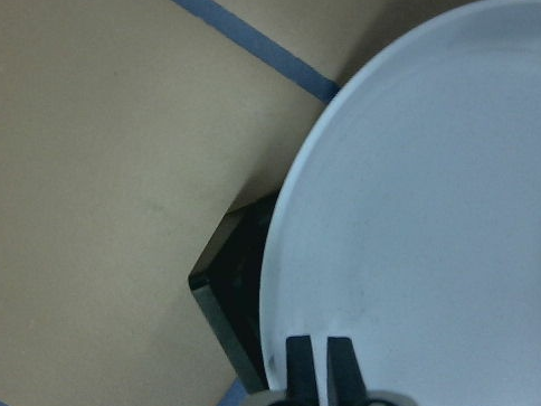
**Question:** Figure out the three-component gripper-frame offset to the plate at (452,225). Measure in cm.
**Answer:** Right by 5.2 cm, up by 3.8 cm, forward by 3.8 cm.

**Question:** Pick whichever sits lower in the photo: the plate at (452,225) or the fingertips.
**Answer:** The fingertips.

